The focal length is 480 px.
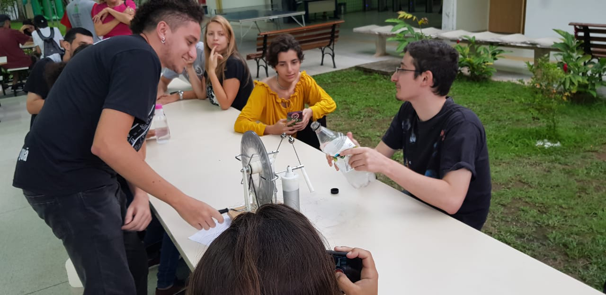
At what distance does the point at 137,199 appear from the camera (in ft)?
6.39

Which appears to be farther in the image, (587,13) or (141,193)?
(587,13)

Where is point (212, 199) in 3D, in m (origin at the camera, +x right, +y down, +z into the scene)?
(-0.39, 0.22, 2.04)

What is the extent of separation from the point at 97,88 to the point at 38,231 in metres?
2.36

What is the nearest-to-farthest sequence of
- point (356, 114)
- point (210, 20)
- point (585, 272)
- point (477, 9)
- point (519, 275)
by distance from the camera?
point (519, 275) < point (585, 272) < point (210, 20) < point (356, 114) < point (477, 9)

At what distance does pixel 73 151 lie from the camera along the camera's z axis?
1.60 metres

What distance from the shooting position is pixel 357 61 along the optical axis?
29.2ft

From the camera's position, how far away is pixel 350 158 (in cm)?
184

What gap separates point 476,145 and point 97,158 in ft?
4.52

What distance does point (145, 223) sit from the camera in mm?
1900

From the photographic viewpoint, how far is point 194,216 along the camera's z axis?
1.64 meters

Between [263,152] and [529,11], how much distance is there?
871 centimetres

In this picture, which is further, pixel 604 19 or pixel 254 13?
pixel 254 13

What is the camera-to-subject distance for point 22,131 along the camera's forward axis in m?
5.77

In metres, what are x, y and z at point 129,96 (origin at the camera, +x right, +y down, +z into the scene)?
(-0.53, -0.16, 1.47)

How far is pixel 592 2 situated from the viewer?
25.5ft

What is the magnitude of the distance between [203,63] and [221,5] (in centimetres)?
1408

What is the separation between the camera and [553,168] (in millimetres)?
3846

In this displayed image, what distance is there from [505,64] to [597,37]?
202 cm

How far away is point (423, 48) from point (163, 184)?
3.93 feet

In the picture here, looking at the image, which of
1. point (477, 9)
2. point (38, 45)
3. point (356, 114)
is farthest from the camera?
point (477, 9)

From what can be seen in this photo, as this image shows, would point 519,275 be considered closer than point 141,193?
Yes

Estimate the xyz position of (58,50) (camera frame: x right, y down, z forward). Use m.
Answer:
(-3.19, -1.26, 6.25)
